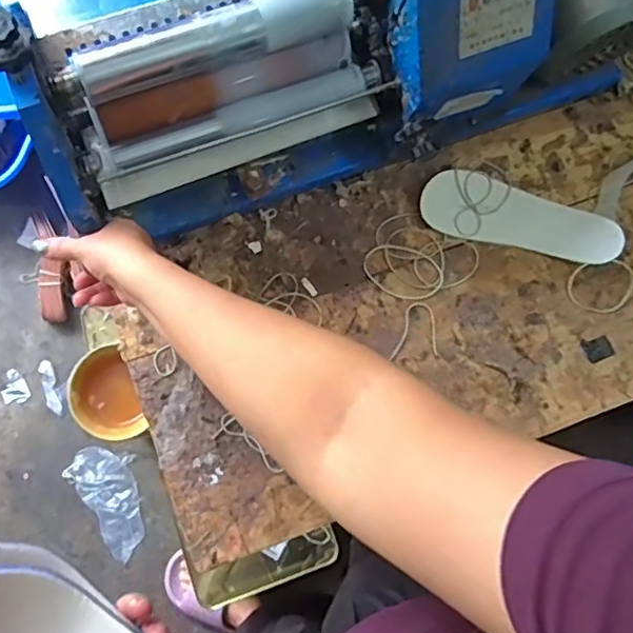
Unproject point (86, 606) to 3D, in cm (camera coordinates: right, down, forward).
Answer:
(-13.5, 16.9, 35.0)

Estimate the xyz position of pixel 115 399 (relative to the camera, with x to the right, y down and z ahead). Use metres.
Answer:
(-0.319, 0.131, 0.928)

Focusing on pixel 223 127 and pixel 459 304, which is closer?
pixel 223 127

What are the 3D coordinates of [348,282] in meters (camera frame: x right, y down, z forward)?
(0.035, -0.041, 0.704)

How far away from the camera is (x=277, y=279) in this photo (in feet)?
2.254

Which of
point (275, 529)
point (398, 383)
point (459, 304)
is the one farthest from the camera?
point (459, 304)

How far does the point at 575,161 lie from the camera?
2.522ft

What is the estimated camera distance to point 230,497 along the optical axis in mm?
647

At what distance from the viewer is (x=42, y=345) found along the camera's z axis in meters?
1.293

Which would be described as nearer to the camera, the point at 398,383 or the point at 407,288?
the point at 398,383

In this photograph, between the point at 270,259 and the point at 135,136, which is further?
the point at 270,259

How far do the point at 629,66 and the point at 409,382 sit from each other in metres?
0.665

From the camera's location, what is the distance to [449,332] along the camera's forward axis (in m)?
0.709

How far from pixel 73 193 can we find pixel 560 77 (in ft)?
1.780

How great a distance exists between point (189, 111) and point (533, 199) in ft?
1.390

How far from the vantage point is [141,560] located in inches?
49.94

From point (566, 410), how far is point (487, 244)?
203mm

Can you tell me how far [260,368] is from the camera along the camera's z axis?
1.232ft

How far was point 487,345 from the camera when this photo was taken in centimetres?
71.1

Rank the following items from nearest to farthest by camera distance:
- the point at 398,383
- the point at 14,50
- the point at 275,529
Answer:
the point at 398,383
the point at 14,50
the point at 275,529

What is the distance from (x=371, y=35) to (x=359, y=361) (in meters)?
0.401

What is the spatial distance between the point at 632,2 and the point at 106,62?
0.513 m

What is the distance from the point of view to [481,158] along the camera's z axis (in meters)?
0.745
